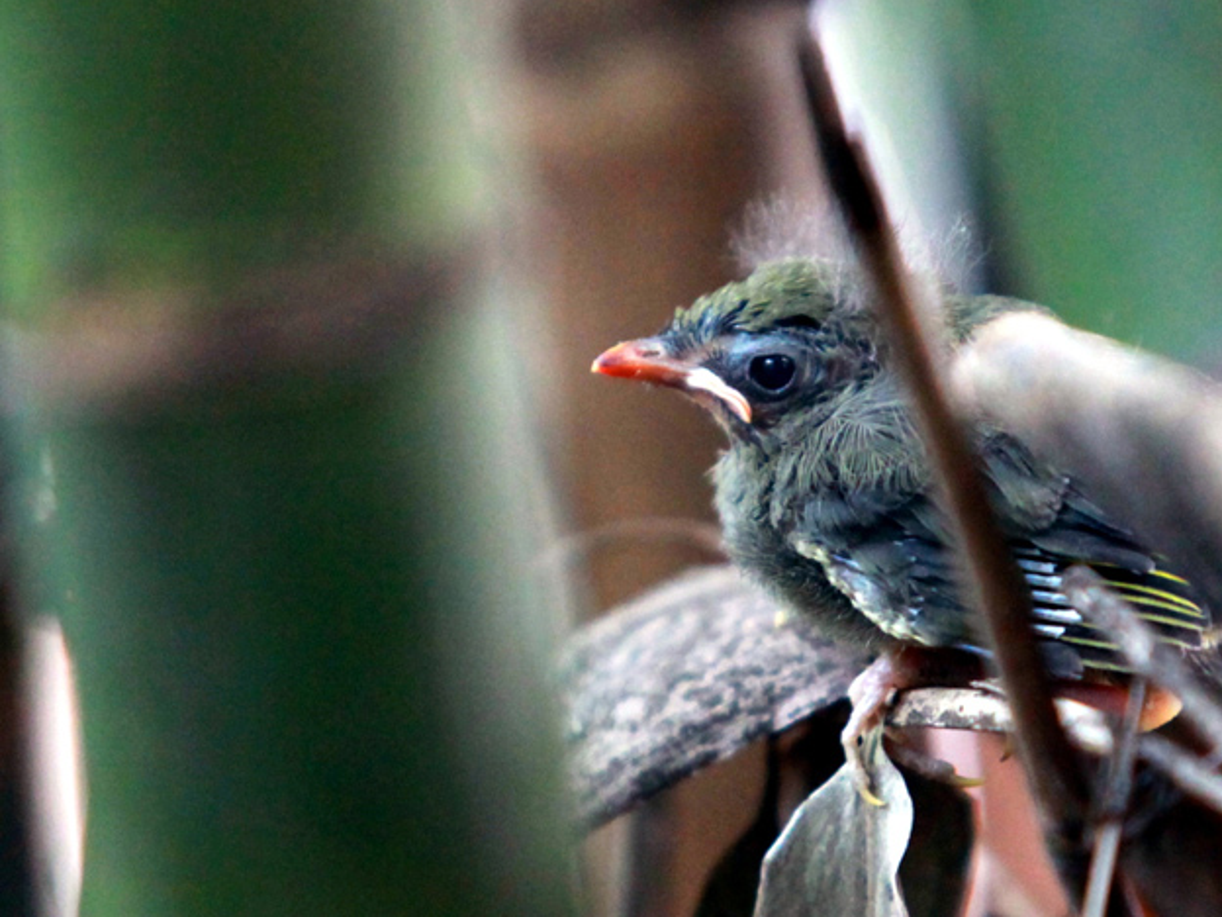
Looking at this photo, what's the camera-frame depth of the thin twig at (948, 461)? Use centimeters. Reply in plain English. The thin twig at (948, 461) is at a depth of 24.1 centimeters.
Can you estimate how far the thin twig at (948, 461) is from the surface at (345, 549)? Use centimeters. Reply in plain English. As the crow flies, the surface at (345, 549) to the thin twig at (948, 461) is 9.4 centimeters.
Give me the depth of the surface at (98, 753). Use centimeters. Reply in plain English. Relative to the camera, the surface at (98, 753) sits at a depth of 27.1 centimeters.
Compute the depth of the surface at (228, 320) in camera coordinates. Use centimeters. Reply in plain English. Seen from the camera, the surface at (228, 320) lies at a depth of 25.9 centimeters.
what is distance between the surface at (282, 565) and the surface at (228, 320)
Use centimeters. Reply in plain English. The straight-line distance between the surface at (282, 565) and the surface at (228, 320) is 3.8 centimeters.
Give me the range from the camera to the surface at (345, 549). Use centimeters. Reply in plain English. The surface at (345, 549) sits 26.9 centimeters from the camera.
